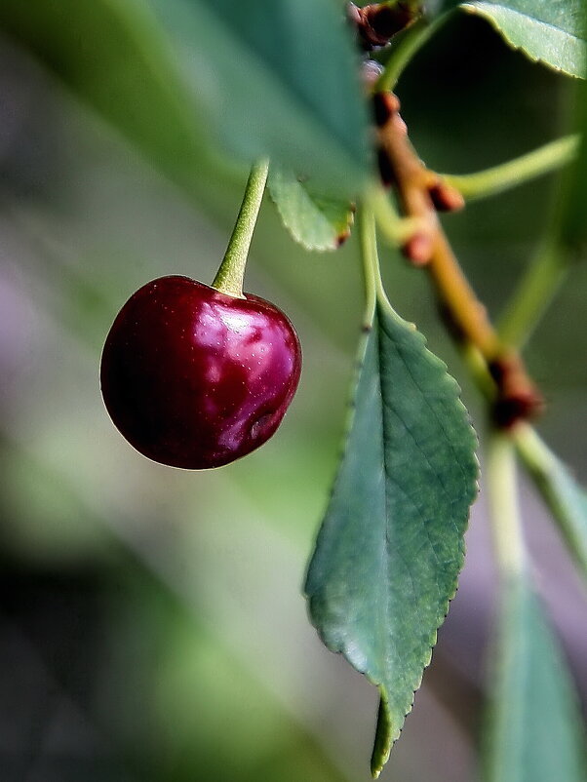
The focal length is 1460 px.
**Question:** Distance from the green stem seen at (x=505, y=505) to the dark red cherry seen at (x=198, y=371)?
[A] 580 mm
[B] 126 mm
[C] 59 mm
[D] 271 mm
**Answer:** C

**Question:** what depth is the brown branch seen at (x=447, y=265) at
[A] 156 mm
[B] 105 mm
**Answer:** A

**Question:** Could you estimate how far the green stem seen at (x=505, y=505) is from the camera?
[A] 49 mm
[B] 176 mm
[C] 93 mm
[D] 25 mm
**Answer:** B

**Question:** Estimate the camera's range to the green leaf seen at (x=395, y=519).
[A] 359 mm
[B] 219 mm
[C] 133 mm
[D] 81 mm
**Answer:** C

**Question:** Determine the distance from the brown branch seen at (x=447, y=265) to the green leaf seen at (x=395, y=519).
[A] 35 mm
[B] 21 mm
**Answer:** A

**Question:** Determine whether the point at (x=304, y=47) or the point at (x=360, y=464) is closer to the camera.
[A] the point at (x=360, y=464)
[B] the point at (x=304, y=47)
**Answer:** B

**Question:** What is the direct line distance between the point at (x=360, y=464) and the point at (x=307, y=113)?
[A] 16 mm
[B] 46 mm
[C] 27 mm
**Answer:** B

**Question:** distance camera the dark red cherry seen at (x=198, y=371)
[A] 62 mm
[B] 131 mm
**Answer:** B

